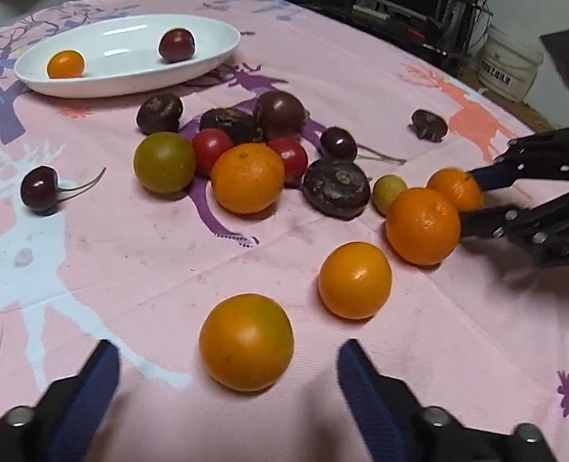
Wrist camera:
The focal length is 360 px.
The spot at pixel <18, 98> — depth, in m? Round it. About 0.26 metres
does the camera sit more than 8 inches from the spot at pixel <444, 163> Yes
